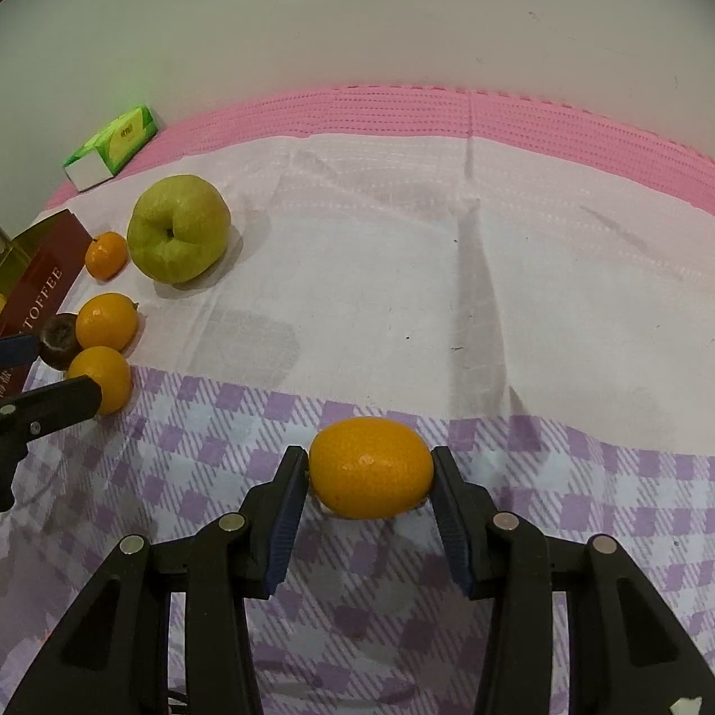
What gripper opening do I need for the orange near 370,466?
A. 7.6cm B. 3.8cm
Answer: B
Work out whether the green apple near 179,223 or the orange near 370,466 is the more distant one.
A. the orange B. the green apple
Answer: B
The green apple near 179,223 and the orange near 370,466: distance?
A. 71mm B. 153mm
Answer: B
